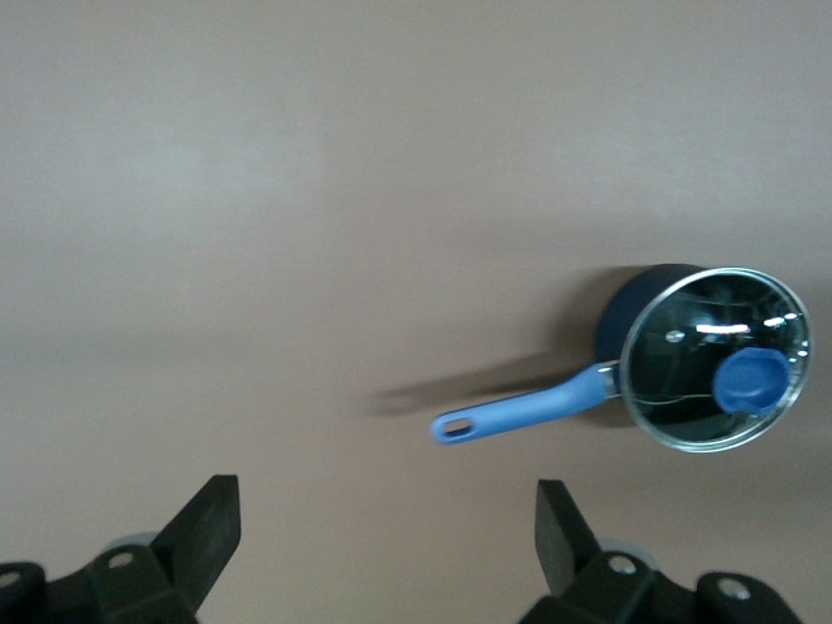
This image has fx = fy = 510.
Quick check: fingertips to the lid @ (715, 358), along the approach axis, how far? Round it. 11 in.
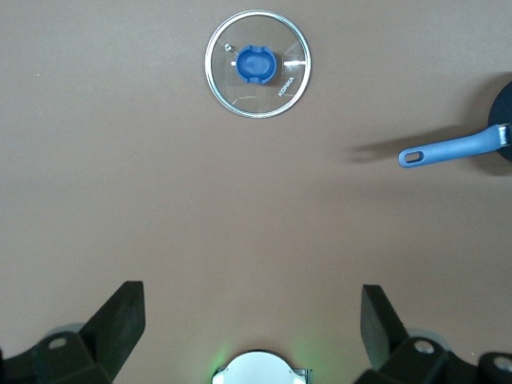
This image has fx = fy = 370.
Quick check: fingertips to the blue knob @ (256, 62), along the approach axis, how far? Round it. 16 in.
